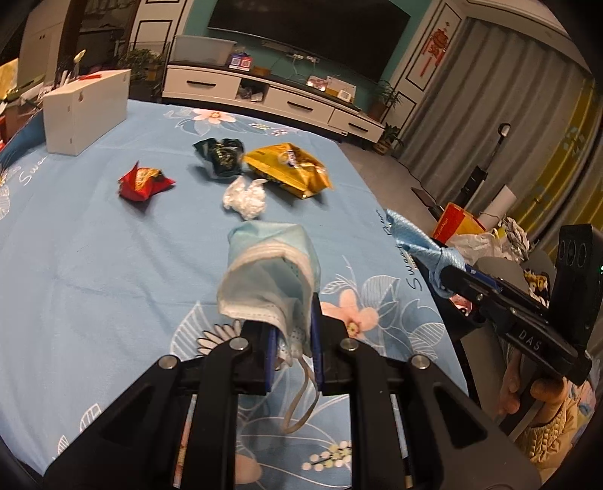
Calculate the distance from the surface at (309, 65) to the surface at (284, 185).
(A) 847.6 centimeters (B) 423.1 centimeters (C) 211.2 centimeters
(C) 211.2 centimeters
Calculate the distance from the surface at (449, 310) to the surface at (445, 303).
1.5 centimeters
Calculate the distance from the surface at (213, 339) to the surface at (268, 195).
(A) 22.8 centimeters (B) 12.6 centimeters
(A) 22.8 centimeters
